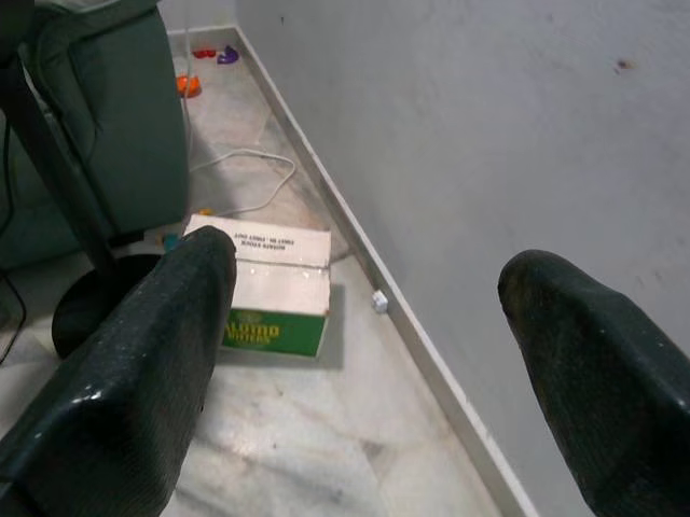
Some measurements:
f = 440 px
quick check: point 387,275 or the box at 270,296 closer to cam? The box at 270,296.
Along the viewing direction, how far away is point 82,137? Around 29.3 inches.
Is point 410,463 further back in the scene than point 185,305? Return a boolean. True
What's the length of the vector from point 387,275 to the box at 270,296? Around 10.3 inches.
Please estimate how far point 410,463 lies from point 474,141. Around 22.1 inches.
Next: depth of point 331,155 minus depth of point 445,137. Around 16.1 inches.
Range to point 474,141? Around 21.8 inches.
